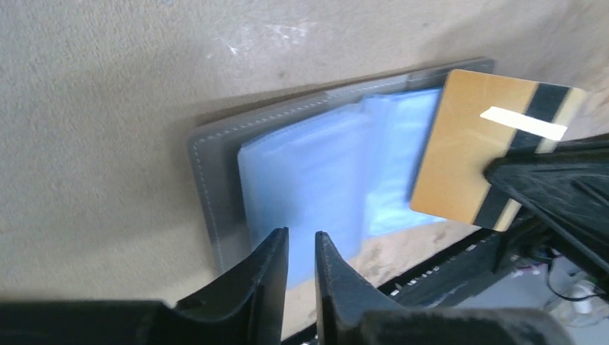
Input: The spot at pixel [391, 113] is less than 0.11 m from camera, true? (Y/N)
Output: N
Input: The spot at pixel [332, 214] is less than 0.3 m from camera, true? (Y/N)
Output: Y
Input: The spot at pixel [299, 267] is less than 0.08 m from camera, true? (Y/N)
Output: N
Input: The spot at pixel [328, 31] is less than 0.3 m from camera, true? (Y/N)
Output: Y
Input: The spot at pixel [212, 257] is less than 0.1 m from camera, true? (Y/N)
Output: N
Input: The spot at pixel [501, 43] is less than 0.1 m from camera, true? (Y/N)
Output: N
